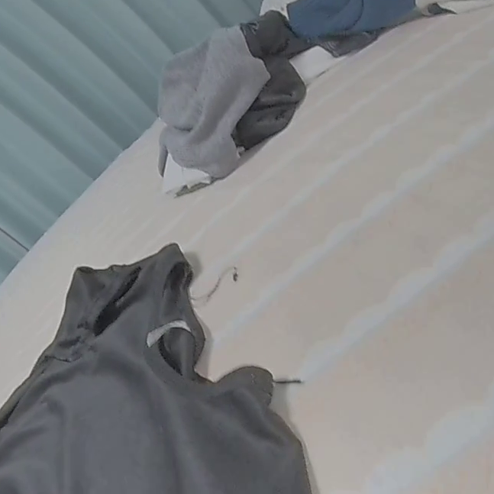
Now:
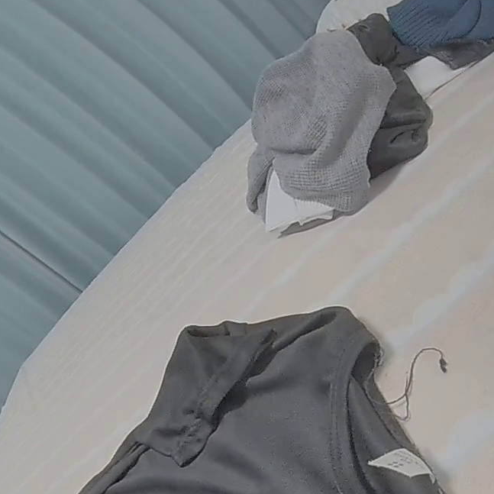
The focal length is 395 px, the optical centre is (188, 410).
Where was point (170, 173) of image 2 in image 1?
[118, 137]
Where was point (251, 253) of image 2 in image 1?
[154, 210]
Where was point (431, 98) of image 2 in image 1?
[312, 82]
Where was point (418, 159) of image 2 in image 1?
[280, 134]
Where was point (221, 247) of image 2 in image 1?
[135, 207]
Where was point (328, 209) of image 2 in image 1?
[205, 175]
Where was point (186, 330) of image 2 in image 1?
[79, 269]
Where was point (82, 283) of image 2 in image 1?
[29, 241]
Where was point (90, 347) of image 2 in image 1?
[28, 296]
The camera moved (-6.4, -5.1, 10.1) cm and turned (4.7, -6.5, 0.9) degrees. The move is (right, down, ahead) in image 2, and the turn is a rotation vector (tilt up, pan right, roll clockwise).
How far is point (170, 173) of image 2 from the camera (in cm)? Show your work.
Match in image 1: (118, 137)
Lens distortion: too large to triangulate
Depth by eye ≈ 134.0 cm
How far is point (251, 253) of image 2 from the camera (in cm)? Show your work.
Match in image 1: (154, 210)
Lens distortion: too large to triangulate
Depth by eye ≈ 41.8 cm
